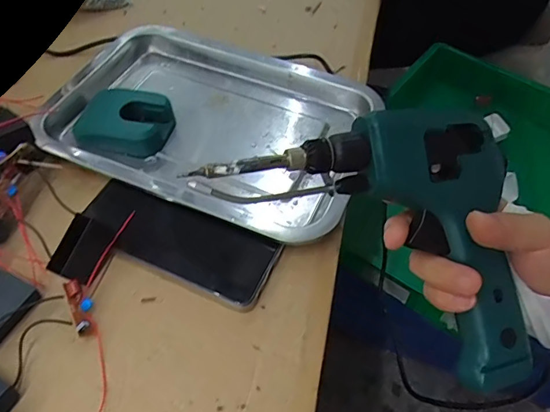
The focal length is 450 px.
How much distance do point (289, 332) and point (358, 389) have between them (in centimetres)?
83.5

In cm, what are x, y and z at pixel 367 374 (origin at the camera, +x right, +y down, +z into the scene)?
(22.4, 40.9, 109.1)

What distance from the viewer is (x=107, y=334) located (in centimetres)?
32.6

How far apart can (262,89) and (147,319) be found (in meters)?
0.273

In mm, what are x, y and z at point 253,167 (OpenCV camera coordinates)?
(-11, -20, 236)

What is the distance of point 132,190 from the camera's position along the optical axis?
392 mm

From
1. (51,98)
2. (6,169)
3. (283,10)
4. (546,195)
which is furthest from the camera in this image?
(546,195)

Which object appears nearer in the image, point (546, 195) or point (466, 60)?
point (466, 60)

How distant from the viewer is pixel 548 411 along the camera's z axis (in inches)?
40.76

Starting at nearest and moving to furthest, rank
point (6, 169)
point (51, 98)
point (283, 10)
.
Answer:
1. point (6, 169)
2. point (51, 98)
3. point (283, 10)

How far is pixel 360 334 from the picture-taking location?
114.7 centimetres

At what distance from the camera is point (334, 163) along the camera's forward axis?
0.810 ft

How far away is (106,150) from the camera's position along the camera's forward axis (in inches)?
17.03

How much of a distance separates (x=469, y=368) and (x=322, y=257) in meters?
0.139

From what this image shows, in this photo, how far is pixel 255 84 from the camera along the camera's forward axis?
1.613 feet

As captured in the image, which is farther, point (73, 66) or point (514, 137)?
point (514, 137)

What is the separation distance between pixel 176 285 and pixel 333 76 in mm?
278

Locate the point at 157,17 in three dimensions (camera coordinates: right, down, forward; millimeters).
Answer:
(-150, -240, 572)

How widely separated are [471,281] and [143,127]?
0.308 metres

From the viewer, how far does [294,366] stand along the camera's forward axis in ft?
1.047

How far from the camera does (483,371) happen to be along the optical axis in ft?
0.855

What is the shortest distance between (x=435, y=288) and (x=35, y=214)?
333 mm

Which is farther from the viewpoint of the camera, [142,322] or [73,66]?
[73,66]
